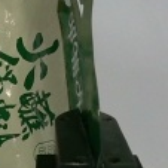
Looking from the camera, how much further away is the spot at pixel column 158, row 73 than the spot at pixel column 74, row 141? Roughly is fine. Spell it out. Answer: one hundred forty-eight millimetres
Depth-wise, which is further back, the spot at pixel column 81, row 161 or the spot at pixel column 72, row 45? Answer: the spot at pixel column 72, row 45
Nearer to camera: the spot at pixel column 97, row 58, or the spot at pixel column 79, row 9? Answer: the spot at pixel column 79, row 9
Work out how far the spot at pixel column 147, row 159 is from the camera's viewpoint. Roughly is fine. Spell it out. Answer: two hundred sixteen millimetres
